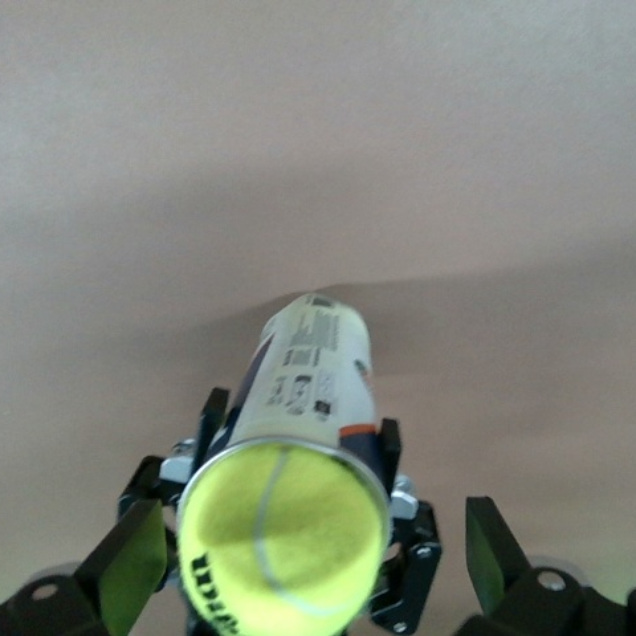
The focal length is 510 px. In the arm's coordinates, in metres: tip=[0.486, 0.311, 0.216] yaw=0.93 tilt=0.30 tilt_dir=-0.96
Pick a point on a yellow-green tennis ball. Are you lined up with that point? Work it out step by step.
Yellow-green tennis ball: pixel (282, 539)
Where the gripper would land: (318, 488)
Offset right in the picture ≈ -0.010 m
Offset up in the picture ≈ -0.013 m
Picture right, in the arm's axes = (cos(yaw), sin(yaw)) = (cos(0.93), sin(0.93)) = (0.598, 0.802)
Picture up, in the arm's axes = (-sin(yaw), cos(yaw)) = (-0.802, 0.598)
Move = offset right × picture right + offset up × picture up = -0.010 × (0.598, 0.802) + (-0.013) × (-0.802, 0.598) = (0.004, -0.016) m
Goal = tip + move = (0.486, 0.311) + (0.004, -0.016) = (0.490, 0.295) m
Distance to move = √(0.004² + (-0.016)²) = 0.016 m
Lined up (within 0.02 m)? 0.016 < 0.02, so yes
